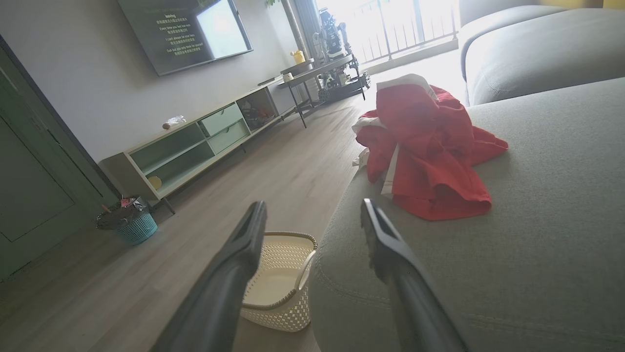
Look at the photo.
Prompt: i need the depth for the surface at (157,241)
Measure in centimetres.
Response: About 142 cm

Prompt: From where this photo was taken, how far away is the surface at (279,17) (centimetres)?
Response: About 324 cm

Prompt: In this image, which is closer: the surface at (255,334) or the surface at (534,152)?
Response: The surface at (534,152)

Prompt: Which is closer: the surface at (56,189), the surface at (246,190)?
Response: The surface at (246,190)

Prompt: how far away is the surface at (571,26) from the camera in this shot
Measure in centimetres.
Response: About 77 cm

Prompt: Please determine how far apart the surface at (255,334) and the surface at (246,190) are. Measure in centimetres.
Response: About 104 cm

